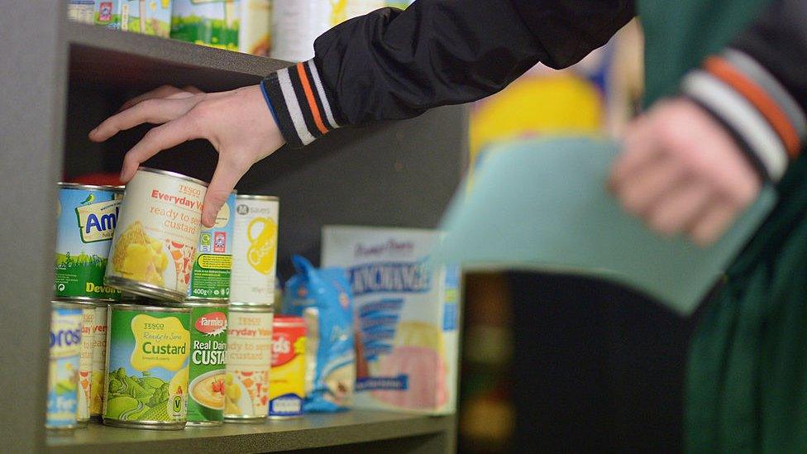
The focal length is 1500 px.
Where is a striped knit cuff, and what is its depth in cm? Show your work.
Position in the image: (300, 103)
Endpoints: (285, 68), (314, 139)
Size in the image = √((314 − 285)² + (139 − 68)²) = 77 px
Actual size ≈ 6.7 cm
Depth = focal length × actual size ÷ size in the image = 1500 × 6.7 ÷ 77 = 130.5 cm
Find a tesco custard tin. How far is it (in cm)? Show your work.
Position in the image: (157, 235)
Endpoints: (144, 296), (172, 172)
Size in the image = √((172 − 144)² + (296 − 172)²) = 127 px
Actual size ≈ 10.9 cm
Depth = focal length × actual size ÷ size in the image = 1500 × 10.9 ÷ 127 = 128.7 cm
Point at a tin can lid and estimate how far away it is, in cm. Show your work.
Position in the image: (149, 308)
Endpoints: (109, 306), (189, 309)
Size in the image = √((189 − 109)² + (309 − 306)²) = 80 px
Actual size ≈ 6.9 cm
Depth = focal length × actual size ÷ size in the image = 1500 × 6.9 ÷ 80 = 129.4 cm
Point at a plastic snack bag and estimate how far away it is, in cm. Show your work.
Position in the image: (324, 333)
Endpoints: (307, 260), (334, 411)
Size in the image = √((334 − 307)² + (411 − 260)²) = 153 px
Actual size ≈ 15.9 cm
Depth = focal length × actual size ÷ size in the image = 1500 × 15.9 ÷ 153 = 155.9 cm
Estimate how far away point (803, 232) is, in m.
1.042
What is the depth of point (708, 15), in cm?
104.1
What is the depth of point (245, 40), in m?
1.450
